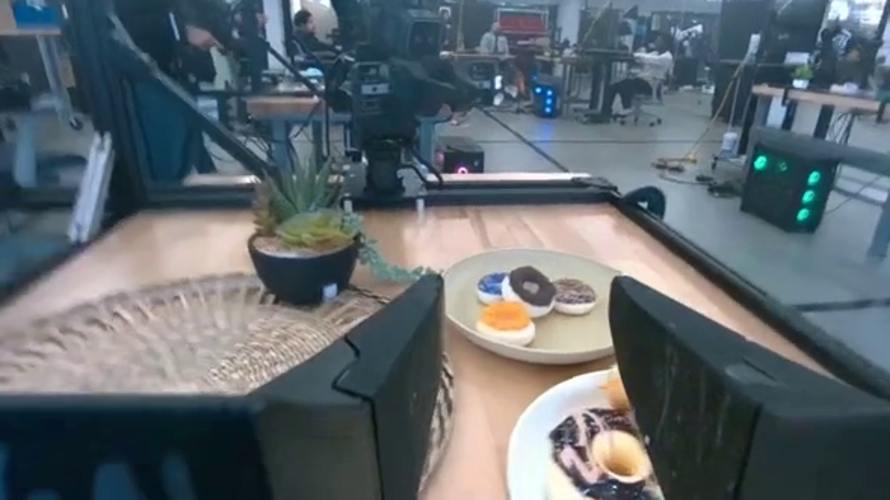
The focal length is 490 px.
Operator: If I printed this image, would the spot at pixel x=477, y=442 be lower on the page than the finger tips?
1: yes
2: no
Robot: 1
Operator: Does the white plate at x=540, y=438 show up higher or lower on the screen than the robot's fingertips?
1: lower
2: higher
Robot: 1
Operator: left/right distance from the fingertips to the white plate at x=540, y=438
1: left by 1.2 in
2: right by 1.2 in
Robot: 2
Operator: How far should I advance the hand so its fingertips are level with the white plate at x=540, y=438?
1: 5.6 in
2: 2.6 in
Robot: 1
